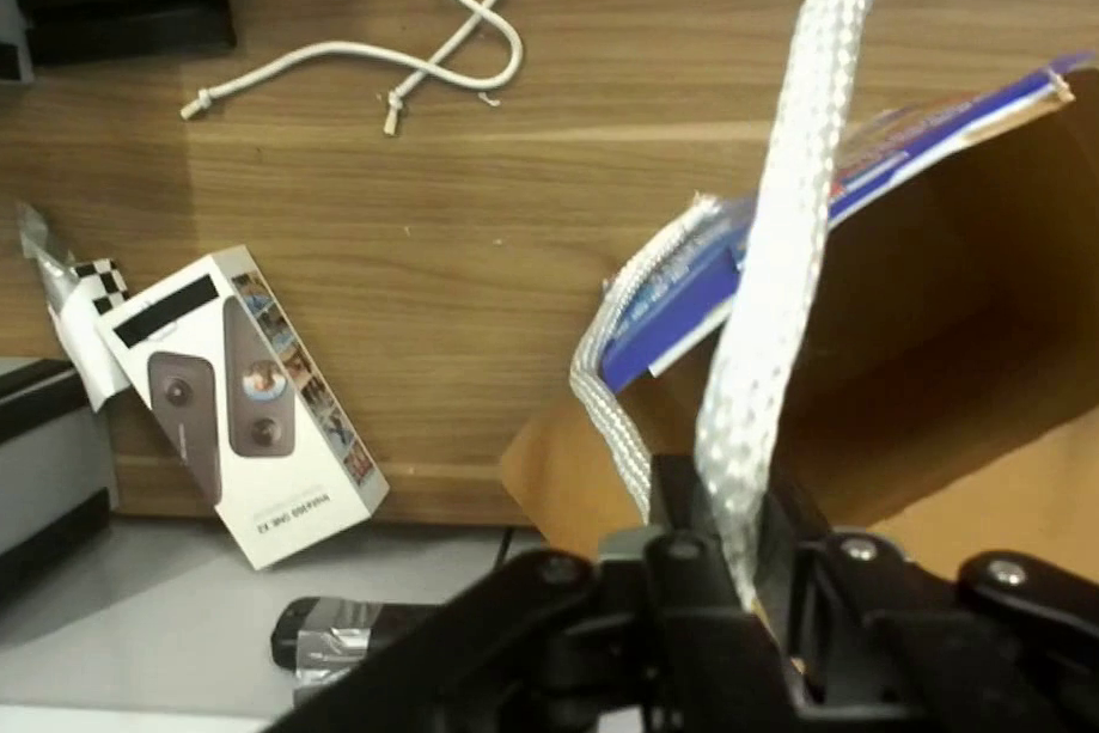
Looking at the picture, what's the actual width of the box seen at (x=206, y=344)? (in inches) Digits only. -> 4.8
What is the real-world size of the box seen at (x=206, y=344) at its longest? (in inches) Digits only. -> 8.9
